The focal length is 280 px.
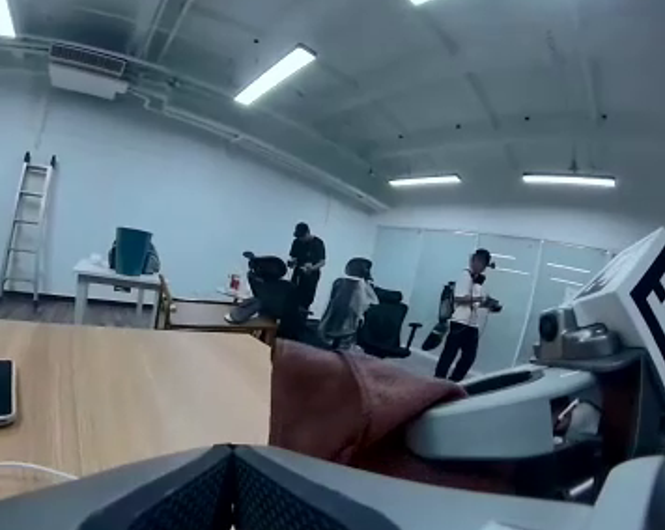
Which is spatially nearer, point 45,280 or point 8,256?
point 8,256

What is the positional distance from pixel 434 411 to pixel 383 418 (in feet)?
0.09

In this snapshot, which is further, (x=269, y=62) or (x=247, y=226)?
(x=247, y=226)

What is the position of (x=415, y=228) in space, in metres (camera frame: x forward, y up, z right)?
(6.247, 0.767, 1.748)

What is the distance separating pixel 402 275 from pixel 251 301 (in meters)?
4.94

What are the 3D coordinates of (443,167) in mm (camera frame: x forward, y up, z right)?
(5951, 1980, 2305)

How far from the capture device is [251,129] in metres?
4.13

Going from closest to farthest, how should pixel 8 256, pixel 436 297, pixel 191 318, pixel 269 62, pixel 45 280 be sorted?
pixel 191 318, pixel 8 256, pixel 45 280, pixel 269 62, pixel 436 297

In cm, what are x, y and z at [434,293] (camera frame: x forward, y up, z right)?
(563.4, -51.6, 196.5)

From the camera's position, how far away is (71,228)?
256.0 cm

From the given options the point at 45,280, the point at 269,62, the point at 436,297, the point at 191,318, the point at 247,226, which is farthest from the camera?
the point at 436,297

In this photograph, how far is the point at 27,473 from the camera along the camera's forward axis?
0.10 m

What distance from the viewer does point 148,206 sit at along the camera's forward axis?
10.884ft

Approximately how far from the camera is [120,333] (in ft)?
1.62

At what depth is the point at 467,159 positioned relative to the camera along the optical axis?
5434 millimetres

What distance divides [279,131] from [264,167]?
0.64m

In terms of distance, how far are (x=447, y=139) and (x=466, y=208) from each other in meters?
1.41

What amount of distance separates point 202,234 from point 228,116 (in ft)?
5.98

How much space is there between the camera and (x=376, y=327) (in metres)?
3.29

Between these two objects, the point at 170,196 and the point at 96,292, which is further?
the point at 170,196

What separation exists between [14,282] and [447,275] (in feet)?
22.78

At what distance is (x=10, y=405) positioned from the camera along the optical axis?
144 mm

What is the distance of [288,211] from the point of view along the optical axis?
16.803 feet
